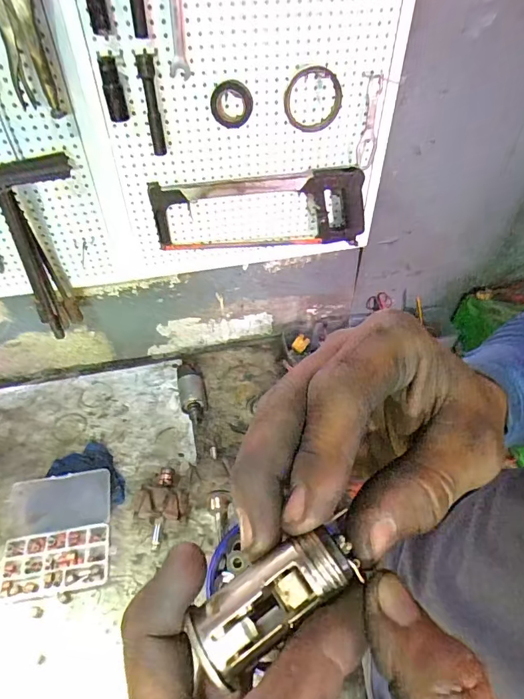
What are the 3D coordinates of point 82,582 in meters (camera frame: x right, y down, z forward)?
(-0.301, 0.390, 0.750)

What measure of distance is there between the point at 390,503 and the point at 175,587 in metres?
0.071

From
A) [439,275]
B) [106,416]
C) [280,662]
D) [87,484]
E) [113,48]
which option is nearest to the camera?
[280,662]

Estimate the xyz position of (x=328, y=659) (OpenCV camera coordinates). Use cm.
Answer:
(1.7, 8.0, 11.6)

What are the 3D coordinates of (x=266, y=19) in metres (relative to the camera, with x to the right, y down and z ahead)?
(0.006, -0.462, 0.621)

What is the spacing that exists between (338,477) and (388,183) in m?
0.880

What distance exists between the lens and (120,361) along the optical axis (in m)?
1.117

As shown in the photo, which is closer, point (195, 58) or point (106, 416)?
point (195, 58)

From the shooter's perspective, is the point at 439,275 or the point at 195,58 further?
the point at 439,275

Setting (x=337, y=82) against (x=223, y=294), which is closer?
(x=337, y=82)

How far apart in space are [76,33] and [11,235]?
341mm

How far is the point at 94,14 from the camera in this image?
0.578 metres

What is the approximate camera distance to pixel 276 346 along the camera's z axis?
1.226m

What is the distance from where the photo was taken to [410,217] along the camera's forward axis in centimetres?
99.9

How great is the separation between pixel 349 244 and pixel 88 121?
0.529 m

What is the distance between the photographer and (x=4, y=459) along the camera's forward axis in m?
0.907

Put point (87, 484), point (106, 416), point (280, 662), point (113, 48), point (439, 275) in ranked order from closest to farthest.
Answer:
point (280, 662), point (113, 48), point (87, 484), point (106, 416), point (439, 275)

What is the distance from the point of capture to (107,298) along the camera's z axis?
3.224 feet

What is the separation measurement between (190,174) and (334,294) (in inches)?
19.57

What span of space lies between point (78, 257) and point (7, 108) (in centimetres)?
26.8

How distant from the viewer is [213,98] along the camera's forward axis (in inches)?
26.70

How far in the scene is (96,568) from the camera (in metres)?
0.761

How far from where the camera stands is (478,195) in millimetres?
1040
